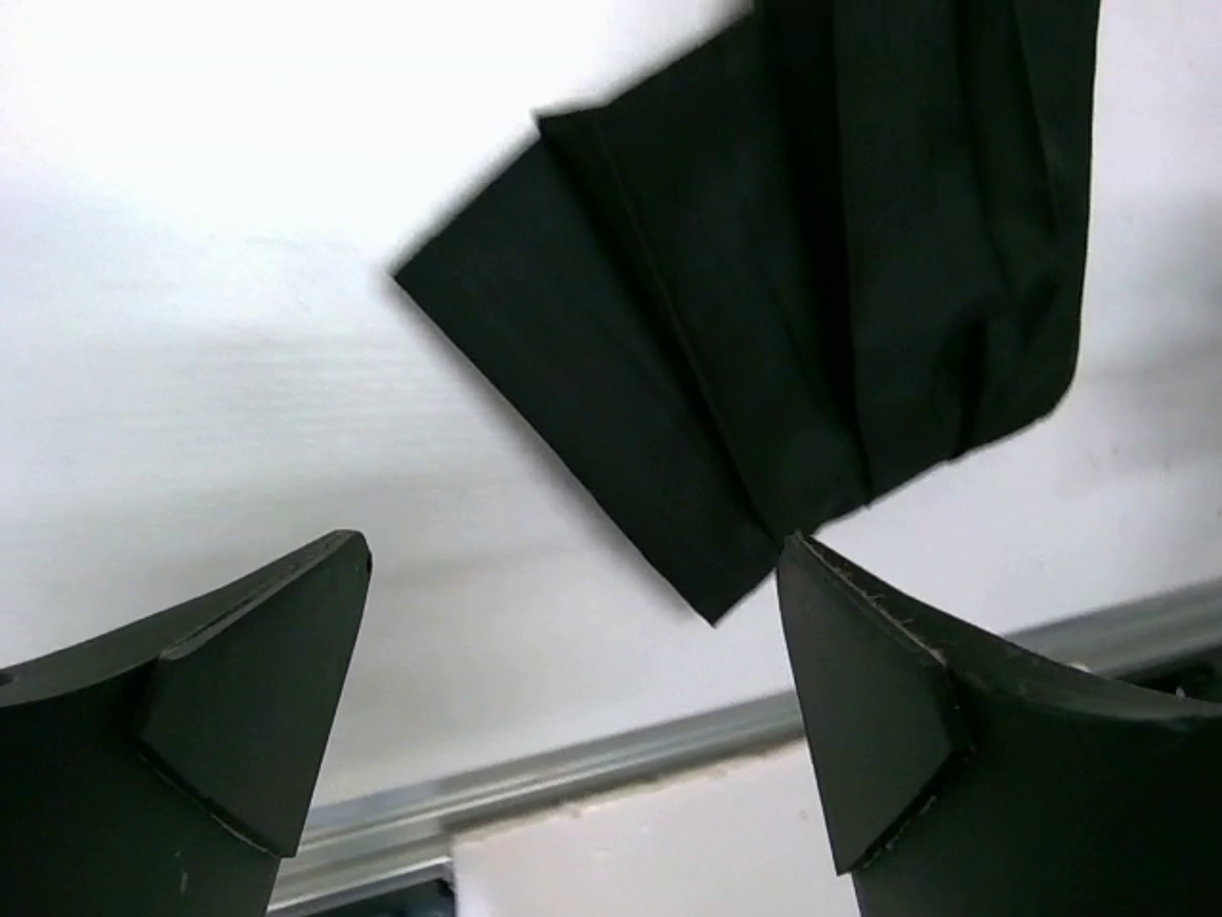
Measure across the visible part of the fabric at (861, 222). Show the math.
Physical size ≈ 27.2 cm
Opposite edges: (535, 427), (1092, 79)
Size in pixels = √((1092 − 535)² + (427 − 79)²) = 657 px
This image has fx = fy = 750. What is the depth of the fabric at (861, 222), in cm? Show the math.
Depth = focal length × physical size ÷ size in pixels = 750 × 27.2 ÷ 657 = 31.1 cm
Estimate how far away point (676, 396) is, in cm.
30.3
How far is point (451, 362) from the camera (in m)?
0.29
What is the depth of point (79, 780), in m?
0.07
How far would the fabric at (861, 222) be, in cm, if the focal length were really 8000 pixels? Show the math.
Depth = focal length × physical size ÷ size in pixels = 8000 × 27.2 ÷ 657 = 331.2 cm
